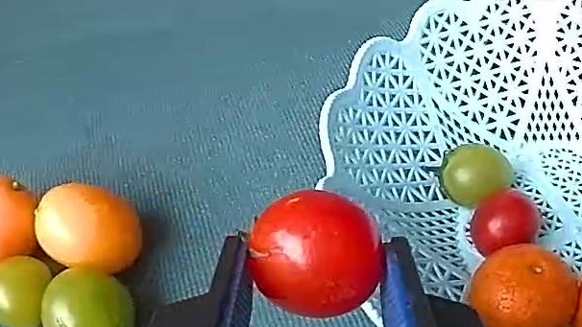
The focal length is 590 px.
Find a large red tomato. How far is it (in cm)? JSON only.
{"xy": [316, 265], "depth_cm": 11.1}
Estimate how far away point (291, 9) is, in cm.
36.9
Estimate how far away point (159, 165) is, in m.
0.27
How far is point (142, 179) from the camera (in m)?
0.27
